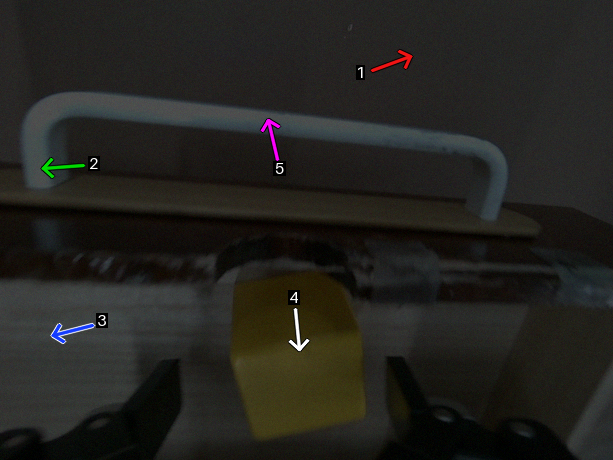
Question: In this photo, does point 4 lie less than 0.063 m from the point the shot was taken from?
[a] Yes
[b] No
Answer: b

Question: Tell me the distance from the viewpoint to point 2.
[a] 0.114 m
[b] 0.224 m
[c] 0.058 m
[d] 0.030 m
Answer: a

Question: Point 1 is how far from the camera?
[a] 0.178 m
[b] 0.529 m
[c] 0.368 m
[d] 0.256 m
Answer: d

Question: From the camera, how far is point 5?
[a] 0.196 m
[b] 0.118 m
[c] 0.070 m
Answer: b

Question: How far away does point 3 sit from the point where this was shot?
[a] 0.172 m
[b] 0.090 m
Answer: a

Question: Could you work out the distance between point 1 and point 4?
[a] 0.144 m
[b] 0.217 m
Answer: b

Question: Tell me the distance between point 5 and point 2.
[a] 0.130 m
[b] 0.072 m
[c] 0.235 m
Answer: b

